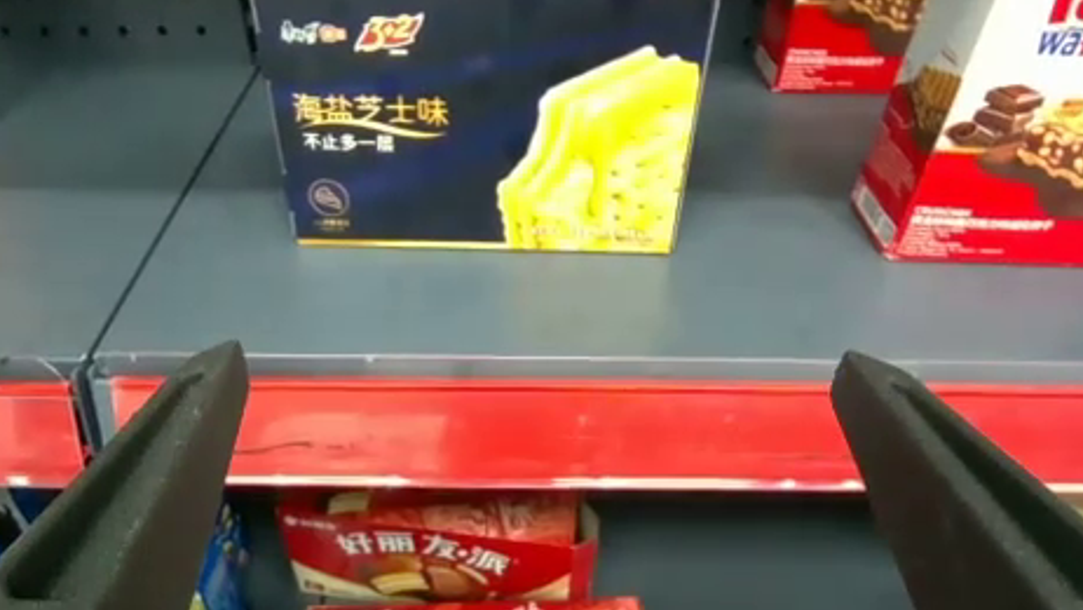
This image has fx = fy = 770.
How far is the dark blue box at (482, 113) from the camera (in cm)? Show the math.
True size ~ 16.2 cm
Edges: (273, 113), (697, 113)
Size in pixels = 697 - 273 = 424 px
Distance = focal length * true size / size in pixels = 770 * 16.2 / 424 = 29.4 cm
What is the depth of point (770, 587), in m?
0.648
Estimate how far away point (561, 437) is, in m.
0.296
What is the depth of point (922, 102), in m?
0.301
